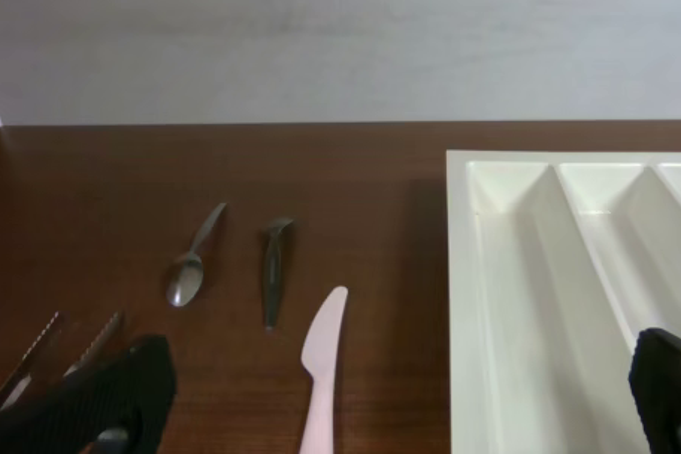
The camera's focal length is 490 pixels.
If the shiny metal spoon at (187,281) should be pushed away from the pink knife at (320,351), do the fingers go on its left or right side in the camera image?
A) right
B) left
A)
If a robot used the pink knife at (320,351)'s position as its estimate of where the shiny metal spoon at (187,281) is, which way would that estimate be off in the image, right or left?
A) right
B) left
A)
